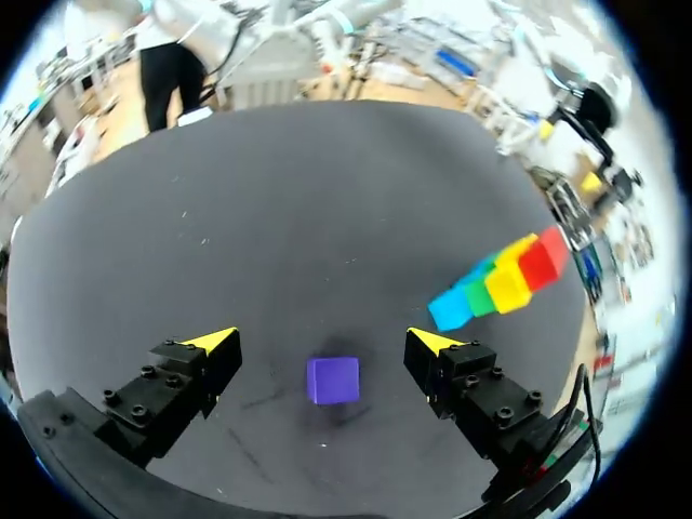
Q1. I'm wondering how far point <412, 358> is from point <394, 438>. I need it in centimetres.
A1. 10.5 cm

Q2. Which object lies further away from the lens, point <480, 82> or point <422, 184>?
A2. Point <480, 82> is further away.

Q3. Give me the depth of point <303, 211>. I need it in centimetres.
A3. That's 20.5 cm.

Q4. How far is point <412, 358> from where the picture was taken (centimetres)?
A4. Close to 10.0 cm.

